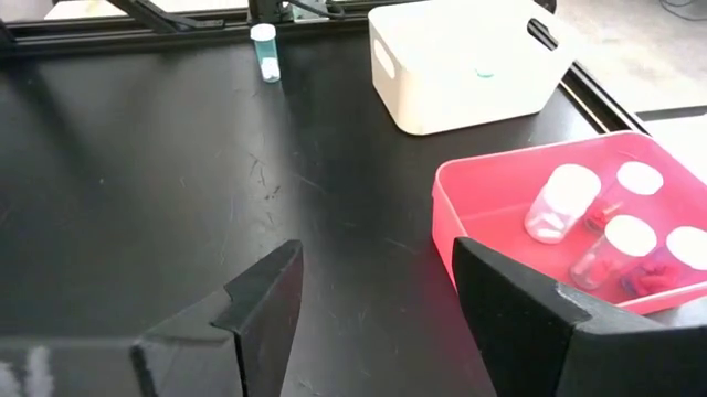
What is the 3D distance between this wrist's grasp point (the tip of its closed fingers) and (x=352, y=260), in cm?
18.1

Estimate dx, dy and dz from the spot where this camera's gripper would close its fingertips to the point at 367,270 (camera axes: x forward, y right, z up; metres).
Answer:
(0.173, 0.002, -0.039)

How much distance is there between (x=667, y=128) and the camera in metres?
1.663

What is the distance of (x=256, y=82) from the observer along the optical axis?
445 millimetres

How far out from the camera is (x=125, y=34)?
496mm

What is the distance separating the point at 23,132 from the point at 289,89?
0.293 meters

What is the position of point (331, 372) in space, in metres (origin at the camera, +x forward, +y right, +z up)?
(0.235, -0.012, -0.115)

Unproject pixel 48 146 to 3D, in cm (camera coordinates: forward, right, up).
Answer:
(37.5, -31.9, 5.3)

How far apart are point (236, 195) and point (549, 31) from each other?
1.220 ft

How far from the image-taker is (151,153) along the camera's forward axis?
365mm

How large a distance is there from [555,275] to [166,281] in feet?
0.981

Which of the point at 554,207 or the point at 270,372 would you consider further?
the point at 554,207

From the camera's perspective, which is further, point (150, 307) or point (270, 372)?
point (150, 307)

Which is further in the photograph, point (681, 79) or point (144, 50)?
point (681, 79)

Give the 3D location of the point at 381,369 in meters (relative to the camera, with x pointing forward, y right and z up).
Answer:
(0.236, 0.020, -0.114)

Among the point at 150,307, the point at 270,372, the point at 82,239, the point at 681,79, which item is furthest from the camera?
the point at 681,79

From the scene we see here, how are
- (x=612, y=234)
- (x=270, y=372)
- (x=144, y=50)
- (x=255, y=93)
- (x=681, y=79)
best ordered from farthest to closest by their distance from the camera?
1. (x=681, y=79)
2. (x=144, y=50)
3. (x=255, y=93)
4. (x=612, y=234)
5. (x=270, y=372)

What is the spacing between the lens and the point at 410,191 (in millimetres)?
333

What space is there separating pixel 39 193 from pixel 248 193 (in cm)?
19.7

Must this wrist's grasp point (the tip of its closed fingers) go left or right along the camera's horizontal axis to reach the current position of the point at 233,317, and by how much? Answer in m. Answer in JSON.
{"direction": "left", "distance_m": 0.031}

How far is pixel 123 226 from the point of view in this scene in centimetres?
30.8

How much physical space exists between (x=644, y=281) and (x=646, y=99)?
208.5cm

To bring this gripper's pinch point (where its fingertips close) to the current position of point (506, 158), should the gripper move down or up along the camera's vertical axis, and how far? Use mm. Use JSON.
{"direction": "up", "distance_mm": 47}

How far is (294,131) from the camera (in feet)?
1.266

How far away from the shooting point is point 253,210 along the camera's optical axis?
0.319 meters

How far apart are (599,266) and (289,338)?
0.245 m

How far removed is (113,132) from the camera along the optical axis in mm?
387
